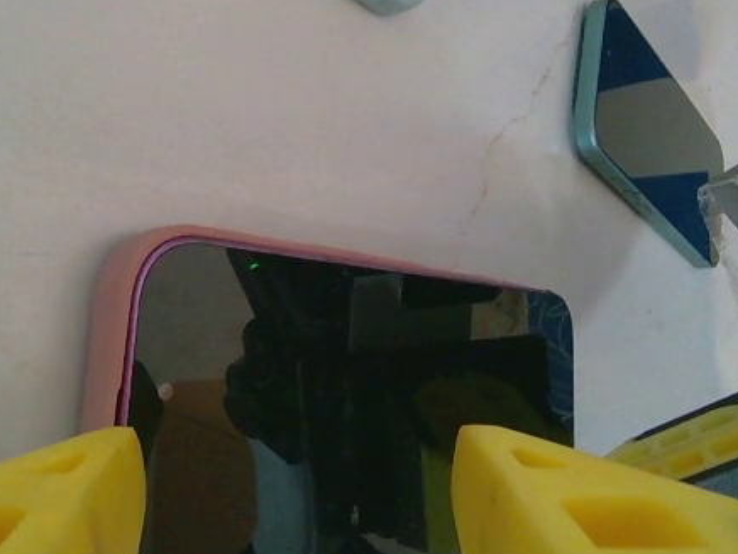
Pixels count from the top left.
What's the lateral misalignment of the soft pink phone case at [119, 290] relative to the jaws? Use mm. Left 31 millimetres.
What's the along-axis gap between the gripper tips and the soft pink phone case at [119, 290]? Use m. Approximately 0.030 metres.
